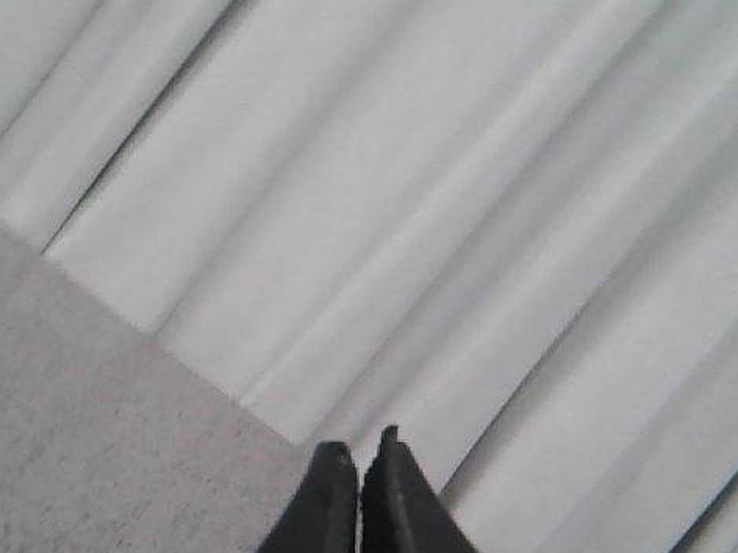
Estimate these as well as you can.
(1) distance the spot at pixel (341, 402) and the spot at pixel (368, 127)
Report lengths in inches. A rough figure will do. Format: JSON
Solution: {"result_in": 9}
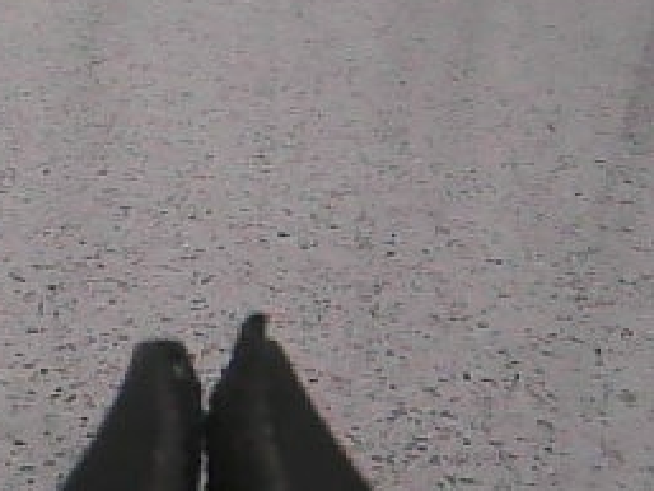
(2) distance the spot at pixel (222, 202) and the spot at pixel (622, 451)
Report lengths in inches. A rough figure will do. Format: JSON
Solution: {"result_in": 6}
